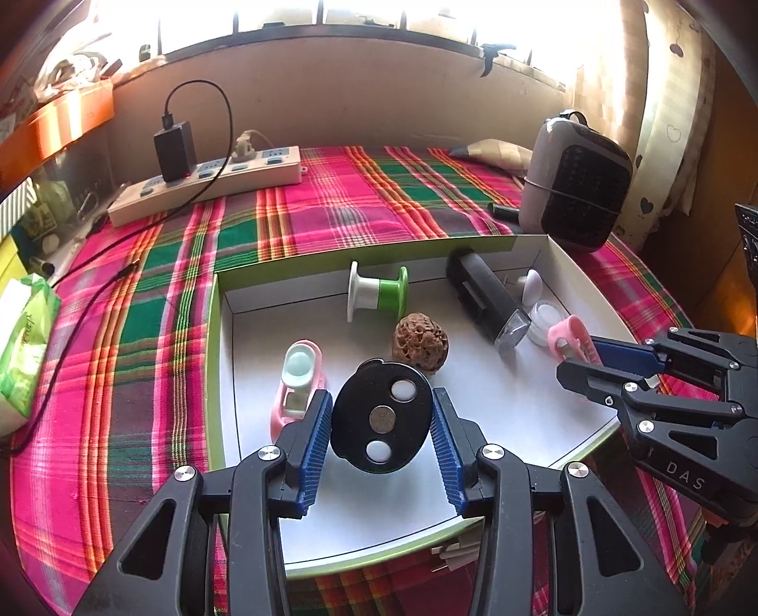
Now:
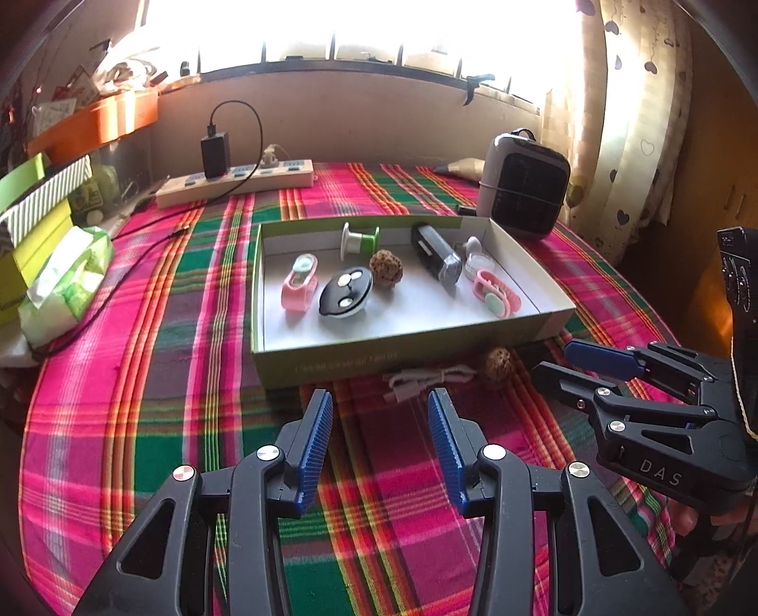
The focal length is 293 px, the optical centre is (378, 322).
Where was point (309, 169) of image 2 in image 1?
[295, 160]
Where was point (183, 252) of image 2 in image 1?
[129, 305]
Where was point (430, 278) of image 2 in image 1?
[481, 342]
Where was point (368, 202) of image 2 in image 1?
[377, 203]
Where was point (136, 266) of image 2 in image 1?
[79, 326]
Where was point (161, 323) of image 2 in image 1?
[109, 433]
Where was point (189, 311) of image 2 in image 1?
[138, 416]
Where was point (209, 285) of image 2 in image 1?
[160, 369]
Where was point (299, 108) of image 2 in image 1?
[281, 84]
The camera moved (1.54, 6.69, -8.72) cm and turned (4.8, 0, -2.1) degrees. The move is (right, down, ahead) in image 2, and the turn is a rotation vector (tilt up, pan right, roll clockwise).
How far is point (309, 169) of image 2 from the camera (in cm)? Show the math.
Match in image 1: (295, 160)
Lens distortion: too large to triangulate
Depth by eye ~ 38.1 cm
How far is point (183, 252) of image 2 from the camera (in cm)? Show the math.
Match in image 1: (129, 305)
Lens distortion: too large to triangulate
Depth by eye ~ 25.1 cm
